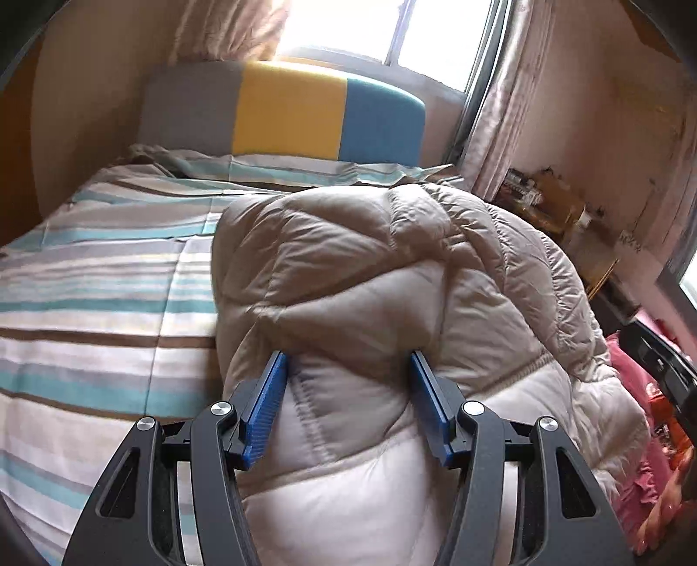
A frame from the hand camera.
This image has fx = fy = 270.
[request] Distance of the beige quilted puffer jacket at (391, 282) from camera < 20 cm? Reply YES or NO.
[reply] YES
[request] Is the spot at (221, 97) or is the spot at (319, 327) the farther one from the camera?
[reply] That's the spot at (221, 97).
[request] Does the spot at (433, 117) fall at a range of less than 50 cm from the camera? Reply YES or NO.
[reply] NO
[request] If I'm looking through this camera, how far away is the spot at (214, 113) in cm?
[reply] 66.2 cm.
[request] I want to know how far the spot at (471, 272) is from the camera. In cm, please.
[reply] I'd estimate 12.8 cm.
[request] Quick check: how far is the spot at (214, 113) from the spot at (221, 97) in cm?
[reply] My estimate is 6.0 cm.
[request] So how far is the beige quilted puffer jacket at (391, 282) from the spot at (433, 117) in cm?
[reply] 147.1 cm
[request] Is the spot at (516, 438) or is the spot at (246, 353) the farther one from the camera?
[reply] My answer is the spot at (246, 353).
